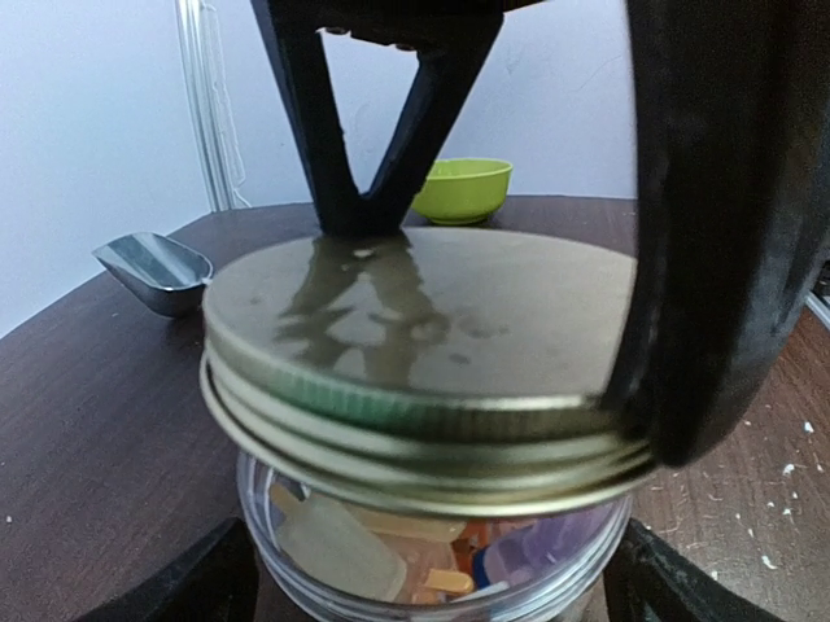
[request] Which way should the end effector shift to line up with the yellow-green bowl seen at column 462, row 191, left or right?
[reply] Looks like right.
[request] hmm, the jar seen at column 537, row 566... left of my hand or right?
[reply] Easy: right.
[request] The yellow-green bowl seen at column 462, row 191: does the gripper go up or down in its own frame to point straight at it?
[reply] It's up in the gripper's frame.
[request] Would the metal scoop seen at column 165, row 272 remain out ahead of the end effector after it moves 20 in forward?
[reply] no
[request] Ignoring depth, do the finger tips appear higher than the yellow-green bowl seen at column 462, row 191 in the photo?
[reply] No.
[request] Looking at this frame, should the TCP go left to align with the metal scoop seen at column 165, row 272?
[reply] yes
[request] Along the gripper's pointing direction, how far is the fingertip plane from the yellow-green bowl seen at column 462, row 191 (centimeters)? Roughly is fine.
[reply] Looks like 32 cm.
